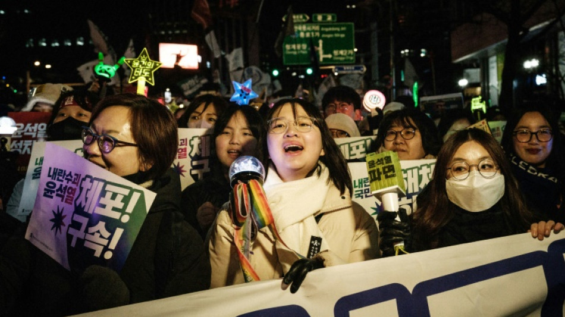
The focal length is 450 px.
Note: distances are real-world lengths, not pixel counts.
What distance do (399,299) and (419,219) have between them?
979mm

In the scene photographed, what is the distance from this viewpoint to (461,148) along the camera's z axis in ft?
9.86

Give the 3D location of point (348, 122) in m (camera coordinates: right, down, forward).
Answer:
(0.79, -0.43, 5.37)

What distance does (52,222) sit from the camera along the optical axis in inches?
77.7

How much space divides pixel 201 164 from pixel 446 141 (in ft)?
7.42

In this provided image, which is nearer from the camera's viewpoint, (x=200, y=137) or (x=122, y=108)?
(x=122, y=108)

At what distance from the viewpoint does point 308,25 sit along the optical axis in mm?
20234

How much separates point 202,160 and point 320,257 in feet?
7.81

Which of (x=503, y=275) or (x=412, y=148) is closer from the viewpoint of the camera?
(x=503, y=275)

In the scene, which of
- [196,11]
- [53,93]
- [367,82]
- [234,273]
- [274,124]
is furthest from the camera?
[367,82]

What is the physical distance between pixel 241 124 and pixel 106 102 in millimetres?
1406

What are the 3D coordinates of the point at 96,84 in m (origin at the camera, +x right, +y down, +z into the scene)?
(-2.41, -0.96, 5.84)

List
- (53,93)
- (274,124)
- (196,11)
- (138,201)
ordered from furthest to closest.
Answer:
(196,11)
(53,93)
(274,124)
(138,201)

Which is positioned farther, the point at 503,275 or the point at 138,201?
the point at 503,275

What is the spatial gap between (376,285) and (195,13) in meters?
13.4

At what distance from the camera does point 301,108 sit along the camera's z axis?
2.85 m

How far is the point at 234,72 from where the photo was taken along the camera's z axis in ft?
43.1

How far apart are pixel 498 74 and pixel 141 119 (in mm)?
25103

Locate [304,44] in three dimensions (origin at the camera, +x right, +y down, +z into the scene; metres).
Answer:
(0.99, -5.06, 20.11)

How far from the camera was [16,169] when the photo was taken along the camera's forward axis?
14.0ft

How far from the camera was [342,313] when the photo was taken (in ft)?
6.67

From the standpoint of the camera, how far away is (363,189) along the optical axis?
401 centimetres

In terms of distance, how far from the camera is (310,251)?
2.45m
